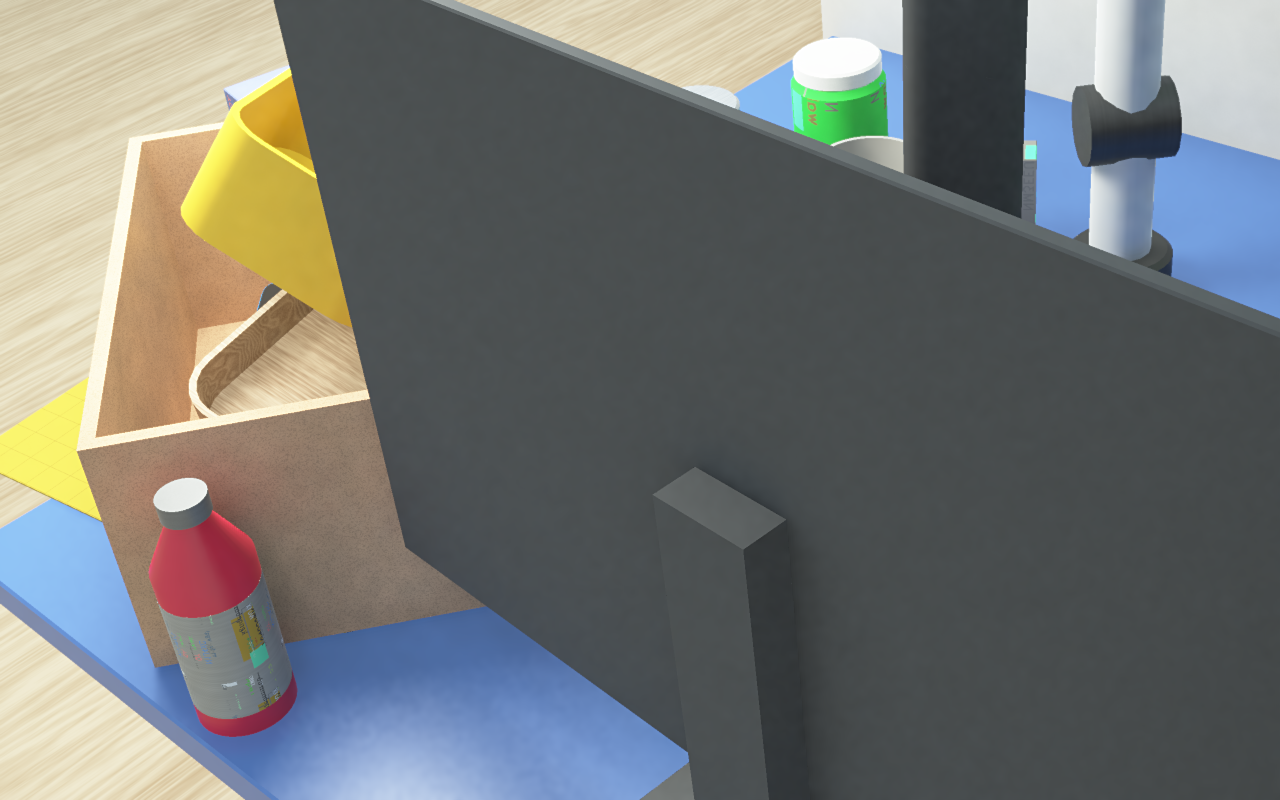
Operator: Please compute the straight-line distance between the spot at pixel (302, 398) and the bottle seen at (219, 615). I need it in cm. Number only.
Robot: 22.1
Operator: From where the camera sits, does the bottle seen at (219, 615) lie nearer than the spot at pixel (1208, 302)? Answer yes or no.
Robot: No
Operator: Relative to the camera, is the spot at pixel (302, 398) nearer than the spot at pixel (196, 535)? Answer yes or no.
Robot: No
